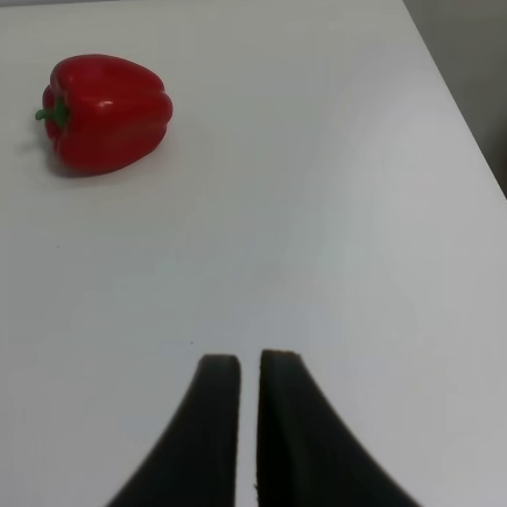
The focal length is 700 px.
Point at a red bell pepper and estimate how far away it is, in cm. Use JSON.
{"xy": [106, 111], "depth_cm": 48.4}
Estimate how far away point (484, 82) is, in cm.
85.3
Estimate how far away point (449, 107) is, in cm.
58.4
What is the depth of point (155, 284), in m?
0.464
